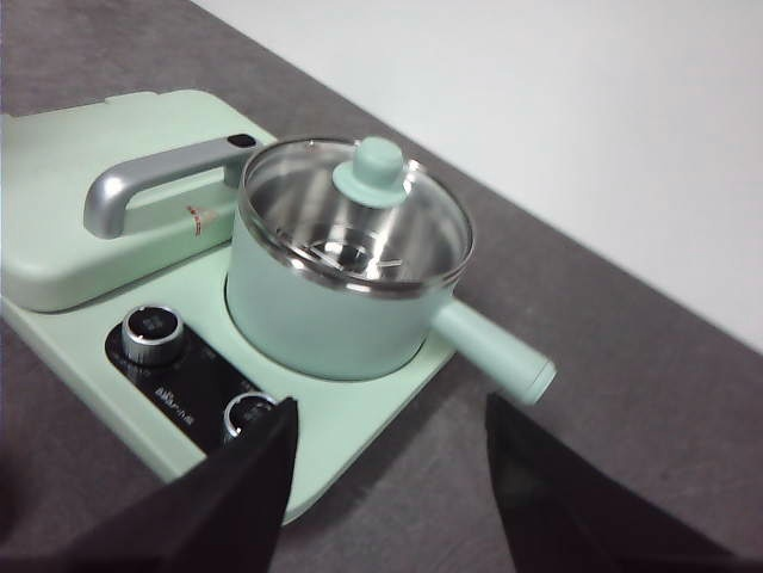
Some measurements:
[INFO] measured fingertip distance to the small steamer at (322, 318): 0.198 m.
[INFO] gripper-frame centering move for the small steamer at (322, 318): 0.041 m left and 0.061 m down.
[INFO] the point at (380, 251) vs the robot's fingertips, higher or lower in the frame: Higher.
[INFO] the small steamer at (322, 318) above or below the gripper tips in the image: Above.
